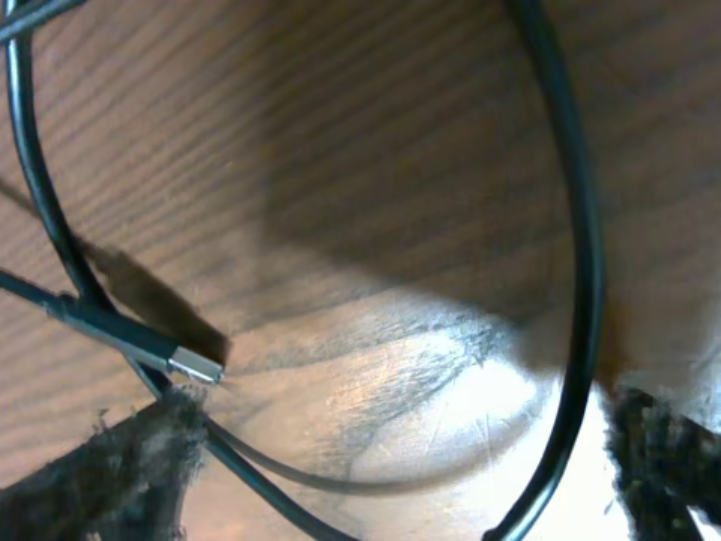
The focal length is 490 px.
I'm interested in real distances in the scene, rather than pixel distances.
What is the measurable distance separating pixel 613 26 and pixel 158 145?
101 millimetres

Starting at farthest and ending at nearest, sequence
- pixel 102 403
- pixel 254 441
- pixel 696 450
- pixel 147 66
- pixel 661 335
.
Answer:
1. pixel 102 403
2. pixel 254 441
3. pixel 147 66
4. pixel 661 335
5. pixel 696 450

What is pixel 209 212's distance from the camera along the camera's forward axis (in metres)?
0.122

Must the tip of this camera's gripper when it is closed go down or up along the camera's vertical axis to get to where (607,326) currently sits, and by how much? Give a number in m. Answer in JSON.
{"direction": "up", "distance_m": 0.023}

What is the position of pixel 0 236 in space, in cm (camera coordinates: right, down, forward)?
(-10.9, -1.0, 15.4)

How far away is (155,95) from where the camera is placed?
116 mm

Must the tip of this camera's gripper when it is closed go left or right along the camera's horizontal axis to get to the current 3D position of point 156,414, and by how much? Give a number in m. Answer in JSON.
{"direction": "left", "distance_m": 0.044}

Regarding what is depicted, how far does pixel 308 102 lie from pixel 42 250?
3.92 inches

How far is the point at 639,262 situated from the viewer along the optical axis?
8.8 cm

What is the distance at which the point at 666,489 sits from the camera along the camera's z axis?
7.1 cm

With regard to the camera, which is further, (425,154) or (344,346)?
(344,346)

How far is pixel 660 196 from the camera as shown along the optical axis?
3.25 inches

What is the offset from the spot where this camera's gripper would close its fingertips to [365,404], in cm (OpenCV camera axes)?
(-0.5, 0.0, 2.9)

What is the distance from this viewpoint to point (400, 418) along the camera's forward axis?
4.76 inches

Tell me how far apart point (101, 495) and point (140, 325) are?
2.46 inches

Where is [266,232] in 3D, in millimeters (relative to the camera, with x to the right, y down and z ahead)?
(-22, -9, 117)

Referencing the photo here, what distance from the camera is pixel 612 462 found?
103mm

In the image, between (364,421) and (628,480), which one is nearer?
(628,480)

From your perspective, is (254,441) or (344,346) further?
(254,441)

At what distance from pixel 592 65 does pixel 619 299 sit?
4.4 centimetres

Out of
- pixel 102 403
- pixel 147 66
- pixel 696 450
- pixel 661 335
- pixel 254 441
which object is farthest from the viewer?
pixel 102 403

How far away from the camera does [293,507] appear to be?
0.146m

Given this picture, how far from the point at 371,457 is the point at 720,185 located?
100 millimetres

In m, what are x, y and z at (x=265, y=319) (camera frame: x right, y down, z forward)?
(-0.024, 0.012, 0.126)

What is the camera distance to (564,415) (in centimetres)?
10.3

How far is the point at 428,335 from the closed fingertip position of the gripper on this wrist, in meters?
0.026

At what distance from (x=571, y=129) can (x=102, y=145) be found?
11.1 cm
